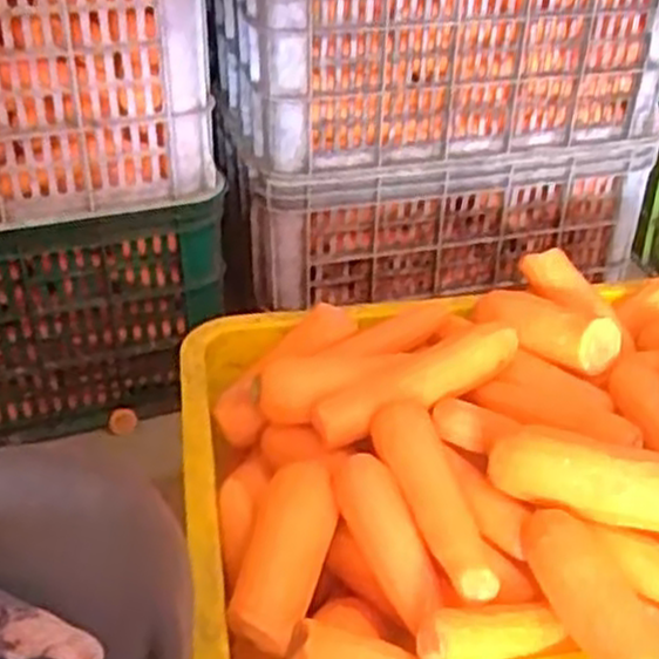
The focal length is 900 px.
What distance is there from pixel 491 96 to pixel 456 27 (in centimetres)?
9.5

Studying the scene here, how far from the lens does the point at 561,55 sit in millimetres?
951

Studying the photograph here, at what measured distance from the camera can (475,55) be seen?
0.93m

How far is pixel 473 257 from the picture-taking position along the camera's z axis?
1057 mm

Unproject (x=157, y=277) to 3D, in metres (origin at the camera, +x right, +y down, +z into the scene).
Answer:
(-0.180, -0.055, 0.958)

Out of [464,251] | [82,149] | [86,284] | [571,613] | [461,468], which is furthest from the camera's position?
[464,251]

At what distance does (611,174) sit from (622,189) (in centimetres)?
2.7

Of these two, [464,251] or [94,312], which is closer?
[94,312]

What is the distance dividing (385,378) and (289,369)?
0.06 m

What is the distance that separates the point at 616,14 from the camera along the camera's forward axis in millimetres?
950

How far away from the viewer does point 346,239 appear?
1000 millimetres

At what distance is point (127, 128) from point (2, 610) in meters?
0.62

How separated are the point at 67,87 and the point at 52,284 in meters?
0.21

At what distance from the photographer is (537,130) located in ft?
3.27

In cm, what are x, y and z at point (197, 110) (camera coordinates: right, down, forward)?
(-12.2, -20.3, 84.6)

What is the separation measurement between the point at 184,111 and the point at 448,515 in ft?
1.64

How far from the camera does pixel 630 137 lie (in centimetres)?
101.2

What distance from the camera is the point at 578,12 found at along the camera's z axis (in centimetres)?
93.5

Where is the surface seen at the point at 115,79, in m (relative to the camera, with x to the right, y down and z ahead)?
(-0.190, -0.223, 0.813)

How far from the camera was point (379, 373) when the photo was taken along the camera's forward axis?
589 mm

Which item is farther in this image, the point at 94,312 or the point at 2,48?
the point at 94,312

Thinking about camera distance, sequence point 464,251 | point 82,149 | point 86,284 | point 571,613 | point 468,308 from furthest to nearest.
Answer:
point 464,251
point 86,284
point 82,149
point 468,308
point 571,613

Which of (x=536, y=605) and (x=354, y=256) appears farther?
(x=354, y=256)
